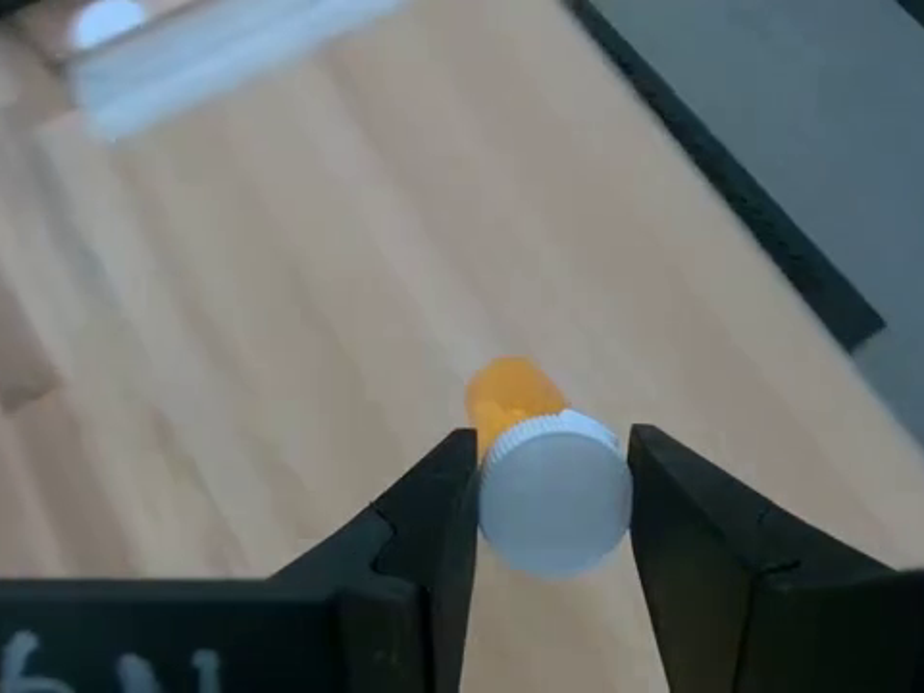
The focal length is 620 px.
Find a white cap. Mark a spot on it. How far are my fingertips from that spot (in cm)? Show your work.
Where the fingertips would meet: at (547, 454), depth ~ 10.9 cm
White cap: at (559, 484), depth ~ 9.8 cm
Forward = object depth - fingertip depth = 9.8 - 10.9 = -1.1 cm
Right of the fingertips ~ 0.1 cm
Down from the fingertips ~ 0.3 cm
Total distance = sqrt(forward**2 + right**2 + down**2) = sqrt((-1.1)**2 + 0.1**2 + 0.3**2) = 1.1 cm
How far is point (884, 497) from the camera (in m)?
0.20
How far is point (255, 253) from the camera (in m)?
0.23
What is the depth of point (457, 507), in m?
0.08
